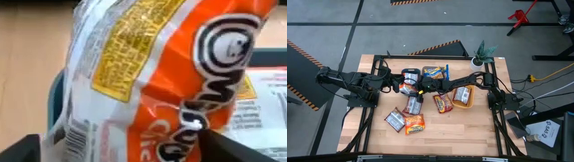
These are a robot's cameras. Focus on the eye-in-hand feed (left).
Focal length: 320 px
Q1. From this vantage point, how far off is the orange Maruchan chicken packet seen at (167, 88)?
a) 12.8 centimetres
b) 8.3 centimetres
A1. b) 8.3 centimetres

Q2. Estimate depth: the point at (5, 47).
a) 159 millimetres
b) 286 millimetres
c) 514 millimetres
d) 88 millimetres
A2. b) 286 millimetres

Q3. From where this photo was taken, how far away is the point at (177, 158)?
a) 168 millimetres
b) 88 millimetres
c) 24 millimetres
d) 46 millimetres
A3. b) 88 millimetres

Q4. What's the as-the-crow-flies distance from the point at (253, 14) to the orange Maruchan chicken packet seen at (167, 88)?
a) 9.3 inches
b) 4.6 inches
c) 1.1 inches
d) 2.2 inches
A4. c) 1.1 inches

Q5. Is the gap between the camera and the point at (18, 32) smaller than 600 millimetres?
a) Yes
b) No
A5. a) Yes

